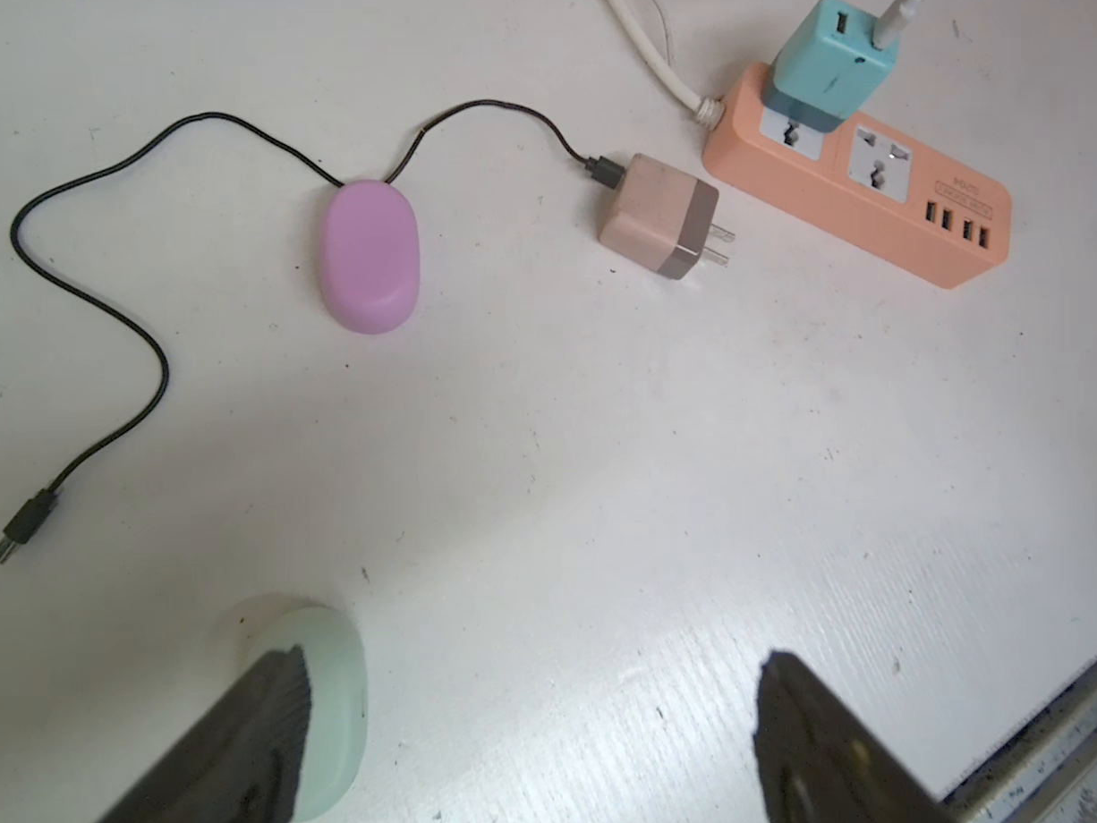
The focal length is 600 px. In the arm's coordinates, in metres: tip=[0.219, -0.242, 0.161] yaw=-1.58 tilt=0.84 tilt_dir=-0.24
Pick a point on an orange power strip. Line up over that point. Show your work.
Orange power strip: pixel (865, 182)
Where the gripper would land: (438, 617)
Gap right in the image ≈ 0.197 m
Gap up in the image ≈ 0.184 m
Image right, in the arm's axes = (cos(yaw), sin(yaw)) = (cos(-1.58), sin(-1.58)) = (-0.009, -1.000)
Image up, in the arm's axes = (-sin(yaw), cos(yaw)) = (1.000, -0.009)
Move = gap right × image right + gap up × image up = 0.197 × (-0.009, -1.000) + 0.184 × (1.000, -0.009) = (0.182, -0.199) m
New position = tip + move = (0.219, -0.242) + (0.182, -0.199) = (0.401, -0.441) m
Length of the move = √(0.182² + (-0.199)²) = 0.270 m
Lined up before moving (within 0.02 m)? 0.270 ≥ 0.02, so no
